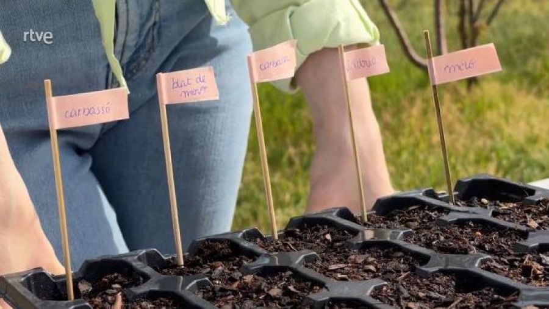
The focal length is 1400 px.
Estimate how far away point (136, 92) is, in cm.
148.3
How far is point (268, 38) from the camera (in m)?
1.402
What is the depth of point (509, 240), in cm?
116.5
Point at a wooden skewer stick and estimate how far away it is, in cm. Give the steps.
Position in the image: (58, 191)
Edge pixels: (47, 79), (71, 298)
Apparent size = √((71 − 47)² + (298 − 79)²) = 220 px
Physical size ≈ 17.0 cm
Distance from the camera = focal length × physical size ÷ apparent size = 1400 × 17.0 ÷ 220 = 108.2 cm
